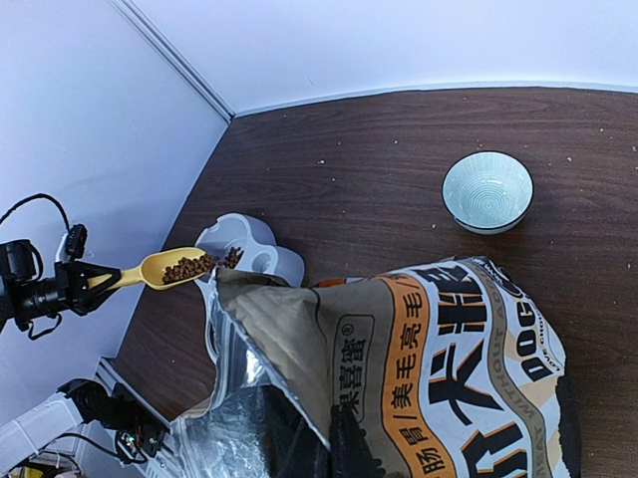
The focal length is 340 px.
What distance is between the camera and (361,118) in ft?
2.02

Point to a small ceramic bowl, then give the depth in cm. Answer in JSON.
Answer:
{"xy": [487, 192], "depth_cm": 39.0}

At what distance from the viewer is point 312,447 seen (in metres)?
0.07

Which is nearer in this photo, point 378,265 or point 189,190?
point 378,265

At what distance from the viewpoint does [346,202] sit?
0.53 m

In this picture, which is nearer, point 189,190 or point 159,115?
point 159,115

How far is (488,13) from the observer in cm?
40.9

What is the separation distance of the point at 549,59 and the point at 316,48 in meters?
0.44

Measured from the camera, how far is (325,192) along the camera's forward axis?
1.844ft

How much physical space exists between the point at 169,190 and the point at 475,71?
0.74 m

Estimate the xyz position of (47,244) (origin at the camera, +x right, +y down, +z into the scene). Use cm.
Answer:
(-57.7, 1.6, 54.1)

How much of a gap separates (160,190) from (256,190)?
0.981ft

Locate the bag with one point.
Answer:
(449, 340)

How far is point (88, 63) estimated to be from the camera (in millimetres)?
555

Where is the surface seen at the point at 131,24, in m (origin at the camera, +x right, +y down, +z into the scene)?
(-0.470, -0.517, 0.616)

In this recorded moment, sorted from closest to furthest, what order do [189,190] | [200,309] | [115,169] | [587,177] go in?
[587,177] < [200,309] < [115,169] < [189,190]

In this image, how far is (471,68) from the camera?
1.688 ft

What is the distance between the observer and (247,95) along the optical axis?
80.4 cm

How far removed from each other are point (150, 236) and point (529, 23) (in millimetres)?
899
